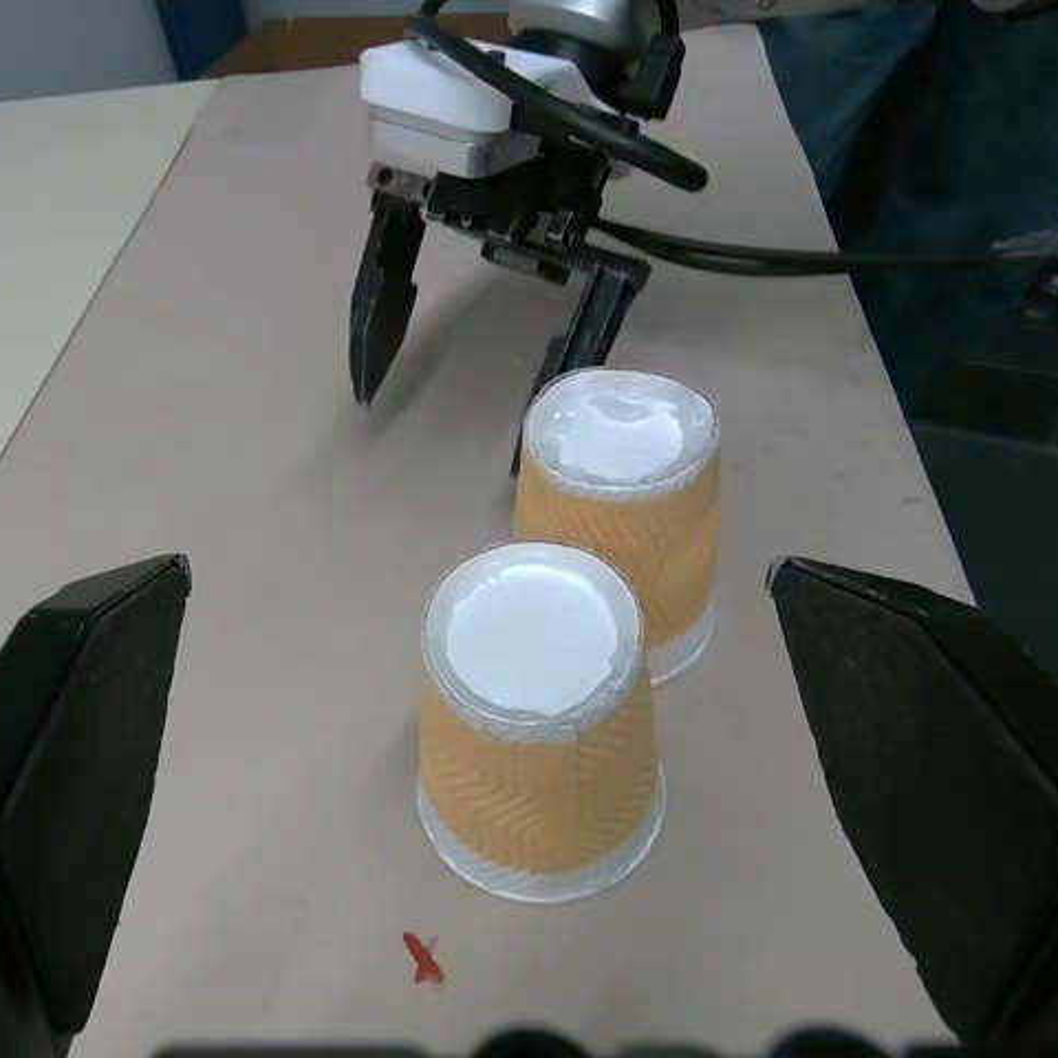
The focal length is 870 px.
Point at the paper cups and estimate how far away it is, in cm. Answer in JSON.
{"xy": [543, 730], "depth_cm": 18.7}
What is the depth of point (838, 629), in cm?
8.9
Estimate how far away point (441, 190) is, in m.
0.283
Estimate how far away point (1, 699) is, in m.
0.068
